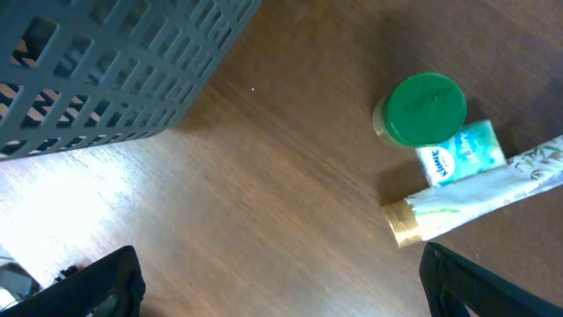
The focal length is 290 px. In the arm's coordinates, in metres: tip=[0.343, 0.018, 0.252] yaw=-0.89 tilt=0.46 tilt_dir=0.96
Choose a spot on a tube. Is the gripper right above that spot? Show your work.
Tube: pixel (479, 198)
Going straight down, the gripper lands at: (310, 182)
Error right in the image ≈ 0.172 m
Error up in the image ≈ -0.008 m
Image right, in the arm's axes = (cos(yaw), sin(yaw)) = (cos(-0.89), sin(-0.89)) = (0.629, -0.777)
Image up, in the arm's axes = (-sin(yaw), cos(yaw)) = (0.777, 0.629)
Move = error right × image right + error up × image up = 0.172 × (0.629, -0.777) + (-0.008) × (0.777, 0.629) = (0.102, -0.139) m
New position = tip + move = (0.343, 0.018) + (0.102, -0.139) = (0.445, -0.121) m
Length of the move = √(0.102² + (-0.139)²) = 0.172 m
Lined up (within 0.02 m)? 0.172 ≥ 0.02, so no
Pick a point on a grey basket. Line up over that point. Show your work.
Grey basket: pixel (106, 70)
Going straight down, the gripper lands at: (310, 182)
Error right in the image ≈ -0.127 m
Error up in the image ≈ 0.089 m
Image right, in the arm's axes = (cos(yaw), sin(yaw)) = (cos(-0.89), sin(-0.89)) = (0.629, -0.777)
Image up, in the arm's axes = (-sin(yaw), cos(yaw)) = (0.777, 0.629)
Move = error right × image right + error up × image up = -0.127 × (0.629, -0.777) + 0.089 × (0.777, 0.629) = (-0.011, 0.155) m
New position = tip + move = (0.343, 0.018) + (-0.011, 0.155) = (0.332, 0.173) m
Length of the move = √((-0.011)² + 0.155²) = 0.155 m
Lined up already (within 0.02 m)? 0.155 ≥ 0.02, so no
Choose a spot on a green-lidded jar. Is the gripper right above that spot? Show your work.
Green-lidded jar: pixel (427, 108)
Going straight down, the gripper lands at: (310, 182)
Error right in the image ≈ 0.106 m
Error up in the image ≈ 0.077 m
Image right, in the arm's axes = (cos(yaw), sin(yaw)) = (cos(-0.89), sin(-0.89)) = (0.629, -0.777)
Image up, in the arm's axes = (-sin(yaw), cos(yaw)) = (0.777, 0.629)
Move = error right × image right + error up × image up = 0.106 × (0.629, -0.777) + 0.077 × (0.777, 0.629) = (0.127, -0.034) m
New position = tip + move = (0.343, 0.018) + (0.127, -0.034) = (0.470, -0.016) m
Length of the move = √(0.127² + (-0.034)²) = 0.131 m
Lined up (within 0.02 m)? 0.131 ≥ 0.02, so no
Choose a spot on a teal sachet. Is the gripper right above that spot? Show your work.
Teal sachet: pixel (459, 153)
Going straight down, the gripper lands at: (310, 182)
Error right in the image ≈ 0.159 m
Error up in the image ≈ 0.037 m
Image right, in the arm's axes = (cos(yaw), sin(yaw)) = (cos(-0.89), sin(-0.89)) = (0.629, -0.777)
Image up, in the arm's axes = (-sin(yaw), cos(yaw)) = (0.777, 0.629)
Move = error right × image right + error up × image up = 0.159 × (0.629, -0.777) + 0.037 × (0.777, 0.629) = (0.129, -0.100) m
New position = tip + move = (0.343, 0.018) + (0.129, -0.100) = (0.472, -0.082) m
Length of the move = √(0.129² + (-0.100)²) = 0.163 m
Lined up (within 0.02 m)? 0.163 ≥ 0.02, so no
